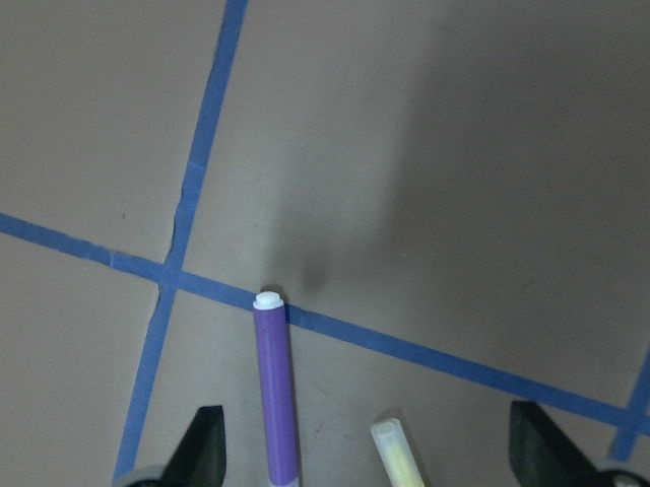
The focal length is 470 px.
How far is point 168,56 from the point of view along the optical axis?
8.83 inches

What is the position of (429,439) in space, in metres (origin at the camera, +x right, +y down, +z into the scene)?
(0.052, 0.100, 0.241)

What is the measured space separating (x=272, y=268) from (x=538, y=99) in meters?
0.15

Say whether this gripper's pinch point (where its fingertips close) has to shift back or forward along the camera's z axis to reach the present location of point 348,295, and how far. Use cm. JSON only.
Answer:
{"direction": "forward", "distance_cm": 7.4}

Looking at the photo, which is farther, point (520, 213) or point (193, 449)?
point (520, 213)

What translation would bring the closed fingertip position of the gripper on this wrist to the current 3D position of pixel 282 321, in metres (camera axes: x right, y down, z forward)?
(-0.034, -0.020, 0.069)

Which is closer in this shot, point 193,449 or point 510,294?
point 193,449

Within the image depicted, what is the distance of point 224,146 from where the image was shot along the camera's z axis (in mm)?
228

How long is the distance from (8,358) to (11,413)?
3.2 centimetres

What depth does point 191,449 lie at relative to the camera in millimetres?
118

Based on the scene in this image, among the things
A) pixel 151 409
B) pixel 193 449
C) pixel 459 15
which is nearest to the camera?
pixel 193 449

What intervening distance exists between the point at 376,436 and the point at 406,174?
13.2 cm

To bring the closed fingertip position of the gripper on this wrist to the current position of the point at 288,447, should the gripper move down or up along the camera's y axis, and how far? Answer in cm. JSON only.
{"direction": "down", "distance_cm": 4.5}

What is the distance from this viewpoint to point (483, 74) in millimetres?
215

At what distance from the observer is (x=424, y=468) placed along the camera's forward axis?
244 mm

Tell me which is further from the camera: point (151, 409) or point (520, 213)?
point (151, 409)

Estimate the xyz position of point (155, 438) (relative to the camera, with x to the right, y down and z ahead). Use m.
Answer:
(-0.093, 0.104, 0.254)

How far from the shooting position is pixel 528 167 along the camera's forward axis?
21.9 cm

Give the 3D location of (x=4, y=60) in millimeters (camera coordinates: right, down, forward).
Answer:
(-159, -91, 230)

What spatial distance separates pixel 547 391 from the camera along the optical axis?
23.3 cm

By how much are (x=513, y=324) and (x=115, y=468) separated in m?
0.23

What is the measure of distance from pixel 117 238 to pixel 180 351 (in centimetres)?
6.6

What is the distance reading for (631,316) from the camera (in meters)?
0.23

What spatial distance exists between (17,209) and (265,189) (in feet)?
0.42

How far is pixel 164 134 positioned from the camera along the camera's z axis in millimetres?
230

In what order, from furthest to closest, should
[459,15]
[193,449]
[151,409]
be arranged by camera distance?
[151,409]
[459,15]
[193,449]

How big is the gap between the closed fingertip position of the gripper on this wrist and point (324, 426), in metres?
0.09
